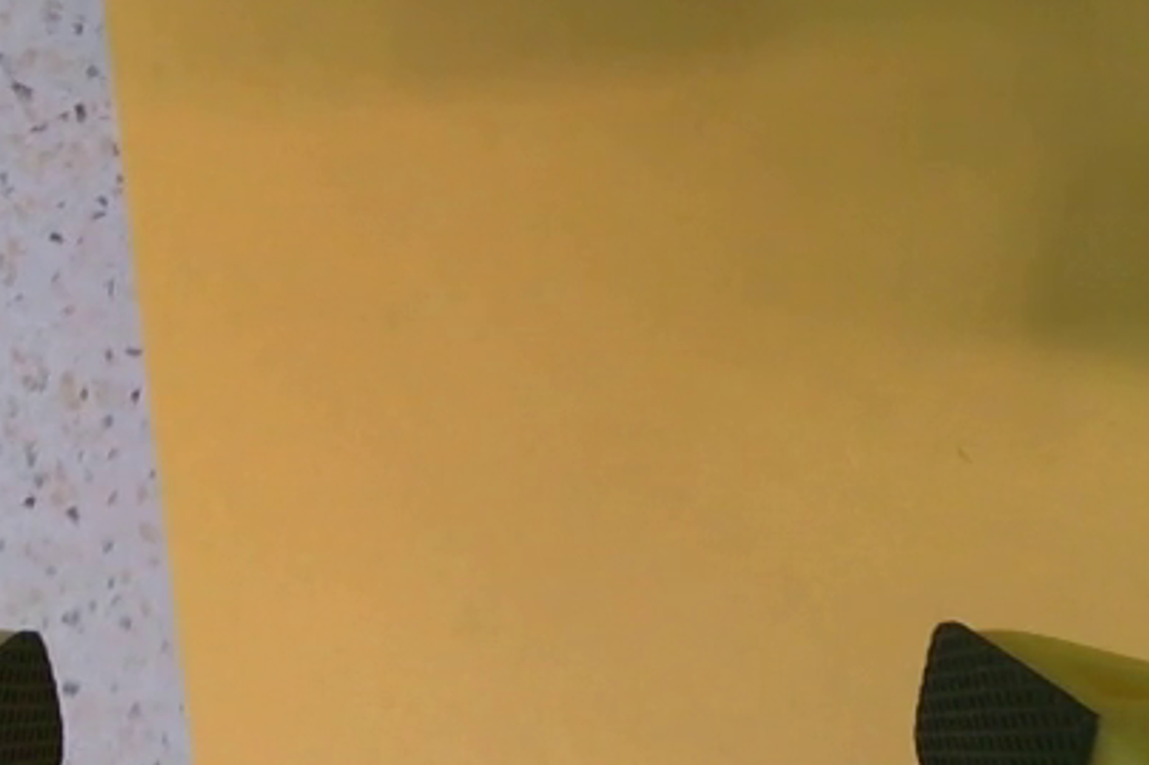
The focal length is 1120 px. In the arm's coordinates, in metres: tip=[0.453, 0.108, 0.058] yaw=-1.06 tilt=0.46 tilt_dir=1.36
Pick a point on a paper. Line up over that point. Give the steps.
Paper: at (749, 95)
Where the gripper would land: (632, 483)
Gap right in the image ≈ 0.013 m
Gap up in the image ≈ 0.048 m
Image right, in the arm's axes = (cos(yaw), sin(yaw)) = (cos(-1.06), sin(-1.06)) = (0.489, -0.872)
Image up, in the arm's axes = (-sin(yaw), cos(yaw)) = (0.872, 0.489)
Move = gap right · image right + gap up · image up = 0.013 · (0.489, -0.872) + 0.048 · (0.872, 0.489) = (0.048, 0.012) m
Goal = tip + move = (0.453, 0.108) + (0.048, 0.012) = (0.501, 0.120) m
Length of the move = √(0.048² + 0.012²) = 0.049 m
Lined up before the move (within 0.02 m)? 0.049 ≥ 0.02, so no
